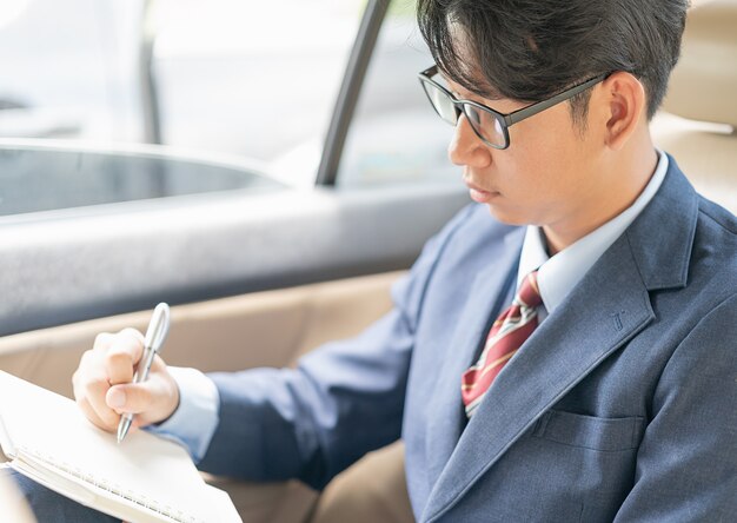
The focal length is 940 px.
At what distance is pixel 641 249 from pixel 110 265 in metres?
0.95

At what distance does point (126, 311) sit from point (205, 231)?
23 centimetres

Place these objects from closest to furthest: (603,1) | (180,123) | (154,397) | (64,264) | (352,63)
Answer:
(603,1) < (154,397) < (64,264) < (352,63) < (180,123)

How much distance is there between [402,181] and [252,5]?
0.86 m

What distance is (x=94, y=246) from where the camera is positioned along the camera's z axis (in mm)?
1694

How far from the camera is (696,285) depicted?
1.13 m

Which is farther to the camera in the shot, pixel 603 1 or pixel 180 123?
pixel 180 123

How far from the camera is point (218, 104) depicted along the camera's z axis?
2.99 m

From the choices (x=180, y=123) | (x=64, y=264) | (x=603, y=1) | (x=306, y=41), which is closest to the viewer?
(x=603, y=1)

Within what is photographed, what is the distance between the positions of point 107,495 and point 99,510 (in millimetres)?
78

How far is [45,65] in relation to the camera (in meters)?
2.18

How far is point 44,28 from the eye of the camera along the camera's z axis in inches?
83.0

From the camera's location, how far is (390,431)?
161 cm

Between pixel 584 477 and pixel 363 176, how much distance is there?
1413 mm

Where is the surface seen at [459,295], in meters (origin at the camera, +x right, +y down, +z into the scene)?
(0.14, 0.05, 1.46)

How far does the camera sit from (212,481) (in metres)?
1.55

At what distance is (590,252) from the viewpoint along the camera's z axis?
48.3 inches

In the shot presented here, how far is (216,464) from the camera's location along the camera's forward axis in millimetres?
1479

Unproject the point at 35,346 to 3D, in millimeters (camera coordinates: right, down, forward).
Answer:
(-553, 142, 1567)

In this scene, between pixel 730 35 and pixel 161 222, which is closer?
pixel 730 35

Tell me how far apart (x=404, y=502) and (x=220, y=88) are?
1.79 metres

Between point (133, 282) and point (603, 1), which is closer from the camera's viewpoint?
point (603, 1)

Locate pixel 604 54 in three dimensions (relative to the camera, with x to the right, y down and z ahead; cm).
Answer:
(27, -24, 108)
